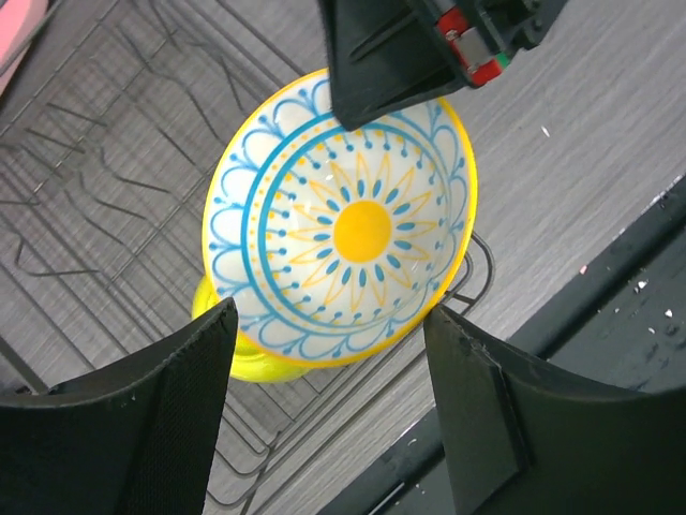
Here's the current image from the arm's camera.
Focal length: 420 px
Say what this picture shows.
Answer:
A black gripper is at a white bowl with a blue and yellow floral pattern, above a wire dish rack on a grey surface.
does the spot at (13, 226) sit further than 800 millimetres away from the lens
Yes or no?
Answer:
no
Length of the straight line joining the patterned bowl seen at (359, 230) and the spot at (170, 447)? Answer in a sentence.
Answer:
A straight line from the patterned bowl seen at (359, 230) to the spot at (170, 447) would be 136 millimetres long.
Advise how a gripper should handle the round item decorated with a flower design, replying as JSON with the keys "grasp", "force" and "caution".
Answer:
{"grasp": "pinch the rim with one finger inside and one outside", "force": "gentle but firm enough to prevent slipping", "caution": "avoid knocking it against the metal rack or the other items, as it may be breakable"}
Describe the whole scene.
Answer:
A white bowl with a blue and yellow floral pattern is at the centre, with black gripper parts around it. Beneath it are a bright yellow item and a metal wire dish rack, which stands on a grey wood-grain surface. Part of something pink shows at the top left, and a dark strip with pale specks runs along the lower right.
